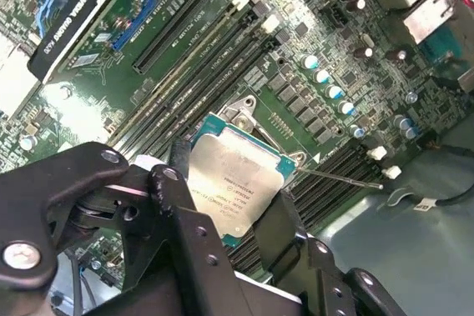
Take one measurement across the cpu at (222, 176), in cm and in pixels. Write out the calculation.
Actual size ≈ 4.2 cm
Endpoints: (189, 154), (266, 206)
Size in the image = √((266 − 189)² + (206 − 154)²) = 93 px
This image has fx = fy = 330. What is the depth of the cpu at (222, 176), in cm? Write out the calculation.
Distance = focal length × actual size ÷ size in the image = 330 × 4.2 ÷ 93 = 14.9 cm
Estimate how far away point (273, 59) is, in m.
0.22
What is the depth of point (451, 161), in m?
0.22
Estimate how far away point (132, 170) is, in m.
0.11
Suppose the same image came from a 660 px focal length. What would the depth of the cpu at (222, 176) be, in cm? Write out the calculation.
Distance = focal length × actual size ÷ size in the image = 660 × 4.2 ÷ 93 = 29.8 cm
